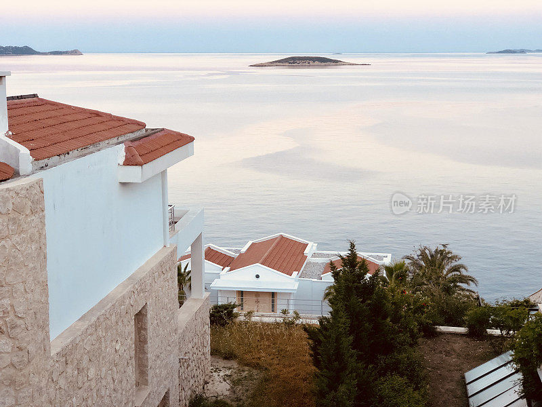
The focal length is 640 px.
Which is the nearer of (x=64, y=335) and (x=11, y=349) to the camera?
(x=11, y=349)

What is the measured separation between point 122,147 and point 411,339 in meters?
9.99

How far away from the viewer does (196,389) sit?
14672mm

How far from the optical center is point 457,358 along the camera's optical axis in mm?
17625

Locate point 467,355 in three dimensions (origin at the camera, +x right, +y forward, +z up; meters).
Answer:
(5.51, 17.80, -4.26)

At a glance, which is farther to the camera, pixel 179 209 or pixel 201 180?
pixel 201 180

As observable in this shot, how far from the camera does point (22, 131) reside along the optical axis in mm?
8367

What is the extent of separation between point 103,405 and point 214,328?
10.2m

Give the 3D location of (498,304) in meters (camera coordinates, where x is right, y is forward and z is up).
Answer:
(7.60, 21.20, -3.38)

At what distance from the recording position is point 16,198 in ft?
21.2

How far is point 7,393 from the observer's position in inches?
259

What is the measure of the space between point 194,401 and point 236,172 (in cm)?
5491

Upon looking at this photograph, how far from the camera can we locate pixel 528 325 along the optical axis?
12.2 m

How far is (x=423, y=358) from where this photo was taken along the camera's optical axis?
56.2ft

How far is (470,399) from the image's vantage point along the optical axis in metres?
14.6

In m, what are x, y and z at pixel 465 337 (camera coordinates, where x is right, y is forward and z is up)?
(5.92, 19.39, -4.08)

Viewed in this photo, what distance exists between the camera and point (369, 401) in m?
12.6

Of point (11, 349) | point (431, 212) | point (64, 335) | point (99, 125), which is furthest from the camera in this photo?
point (431, 212)

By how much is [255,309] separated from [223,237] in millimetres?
20092

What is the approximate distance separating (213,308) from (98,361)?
1124cm

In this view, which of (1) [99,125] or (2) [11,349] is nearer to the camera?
(2) [11,349]

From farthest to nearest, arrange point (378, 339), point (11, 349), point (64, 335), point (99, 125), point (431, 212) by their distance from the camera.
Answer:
point (431, 212) → point (378, 339) → point (99, 125) → point (64, 335) → point (11, 349)

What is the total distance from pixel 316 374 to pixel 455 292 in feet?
71.1
